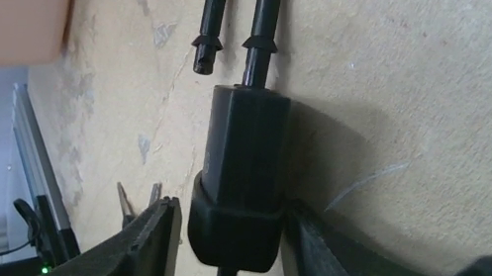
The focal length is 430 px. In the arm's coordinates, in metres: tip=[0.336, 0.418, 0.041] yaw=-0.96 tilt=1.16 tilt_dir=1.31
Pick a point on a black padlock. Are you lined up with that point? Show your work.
Black padlock: pixel (235, 224)
Spot straight below the gripper: (278, 187)
Error right in the picture ≈ 0.025 m (measured in the arm's xy plane; from this camera angle, the point appears left of the landing spot)
Error up in the picture ≈ -0.002 m
Picture right, in the arm's axes = (cos(yaw), sin(yaw)) = (cos(-0.96), sin(-0.96)) = (0.574, -0.819)
Picture up, in the arm's axes = (-sin(yaw), cos(yaw)) = (0.819, 0.574)
Move = error right × picture right + error up × picture up = 0.025 × (0.574, -0.819) + (-0.002) × (0.819, 0.574) = (0.013, -0.022) m
New position = tip + move = (0.336, 0.418) + (0.013, -0.022) = (0.349, 0.396) m
Length of the move = √(0.013² + (-0.022)²) = 0.026 m
Lined up (within 0.02 m)? 0.026 ≥ 0.02, so no
